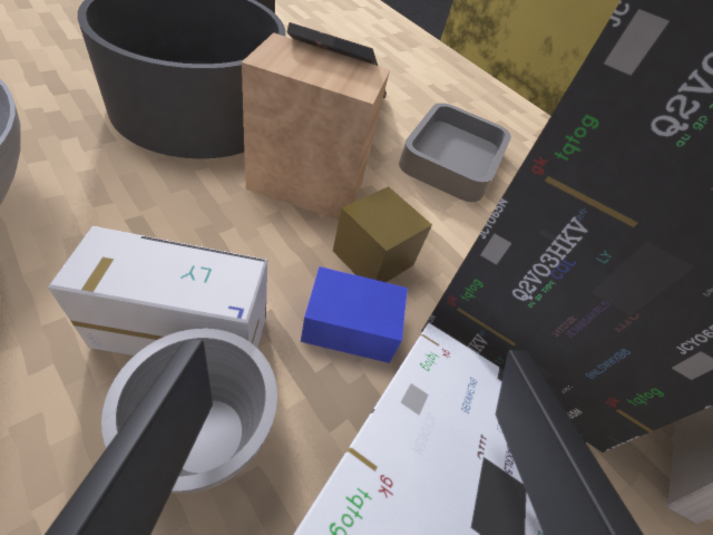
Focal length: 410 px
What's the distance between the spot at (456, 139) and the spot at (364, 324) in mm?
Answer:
Roughly 185 millimeters.
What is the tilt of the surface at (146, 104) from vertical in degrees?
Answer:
Roughly 0 deg.
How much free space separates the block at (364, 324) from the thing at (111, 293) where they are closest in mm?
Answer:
Roughly 17 millimeters.
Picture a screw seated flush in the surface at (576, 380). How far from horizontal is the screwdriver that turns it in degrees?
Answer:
Roughly 0 deg.
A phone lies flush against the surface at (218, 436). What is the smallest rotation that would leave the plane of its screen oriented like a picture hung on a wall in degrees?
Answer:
Roughly 90 deg.
